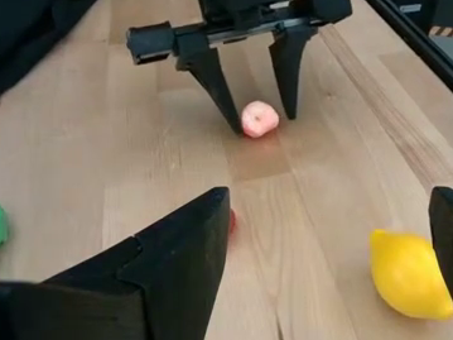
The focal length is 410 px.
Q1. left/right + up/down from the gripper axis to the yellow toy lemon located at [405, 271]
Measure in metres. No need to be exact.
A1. Move 0.05 m right and 0.09 m down.

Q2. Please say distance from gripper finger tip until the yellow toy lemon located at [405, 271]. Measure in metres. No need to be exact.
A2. It measures 0.14 m.

